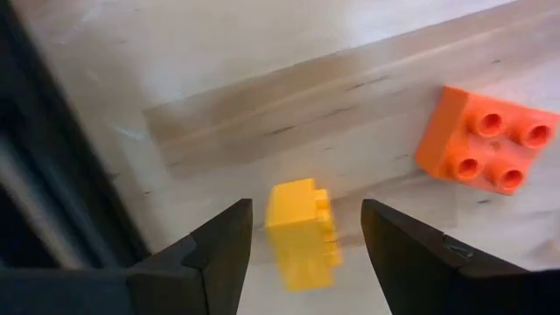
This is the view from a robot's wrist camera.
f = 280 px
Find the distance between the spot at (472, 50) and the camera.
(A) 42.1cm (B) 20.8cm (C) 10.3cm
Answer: C
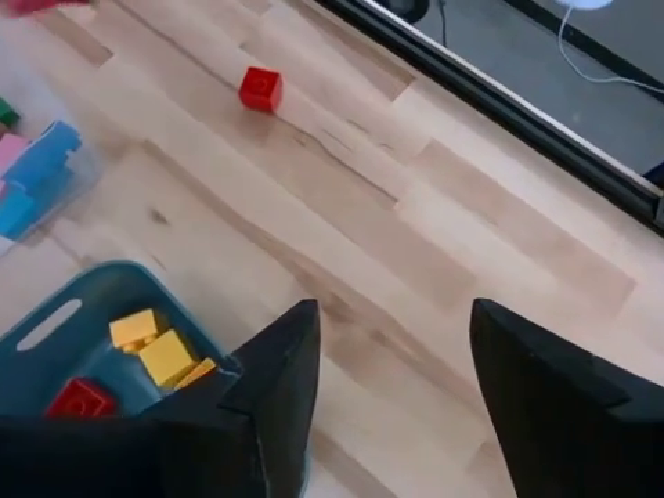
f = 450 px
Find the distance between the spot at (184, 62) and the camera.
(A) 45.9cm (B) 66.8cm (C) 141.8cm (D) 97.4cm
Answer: A
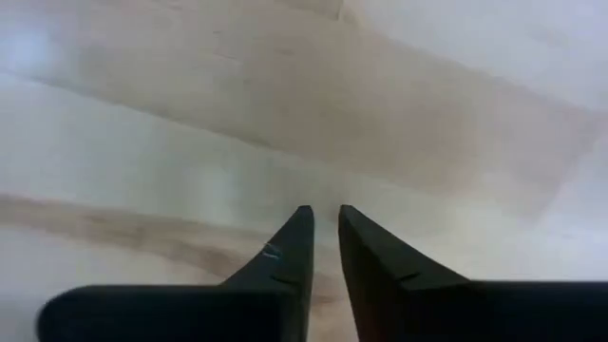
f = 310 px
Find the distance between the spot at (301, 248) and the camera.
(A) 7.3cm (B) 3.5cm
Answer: A
